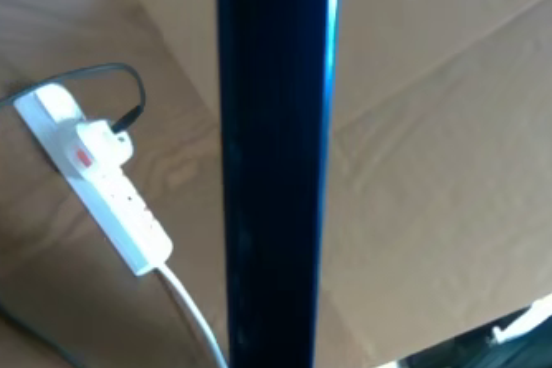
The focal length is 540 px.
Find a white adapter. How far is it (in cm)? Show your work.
Pixel: (88, 150)
Opposite edges: (44, 86), (168, 255)
Size in the image = √((168 - 44)² + (255 - 86)²) = 210 px
True size ≈ 20.2 cm
Depth = focal length × true size / size in the image = 540 × 20.2 / 210 = 51.9 cm
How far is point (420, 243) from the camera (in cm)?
90.2
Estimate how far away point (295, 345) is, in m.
0.068
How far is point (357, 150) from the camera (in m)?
0.878
